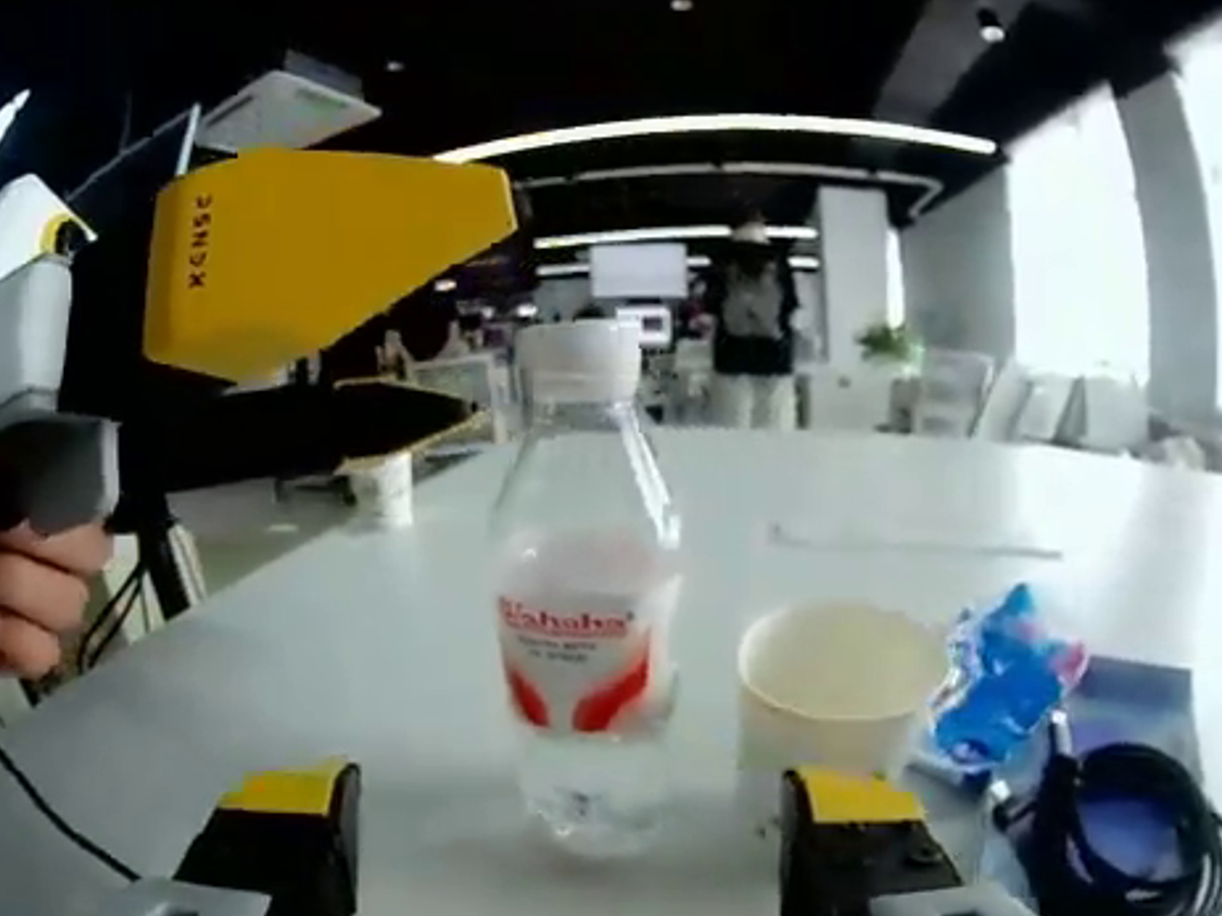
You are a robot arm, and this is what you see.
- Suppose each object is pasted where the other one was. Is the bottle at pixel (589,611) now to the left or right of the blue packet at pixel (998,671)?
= right
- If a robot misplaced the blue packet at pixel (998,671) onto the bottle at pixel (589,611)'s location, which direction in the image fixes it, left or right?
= right
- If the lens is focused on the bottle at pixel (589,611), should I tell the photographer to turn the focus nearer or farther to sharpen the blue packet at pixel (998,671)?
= farther
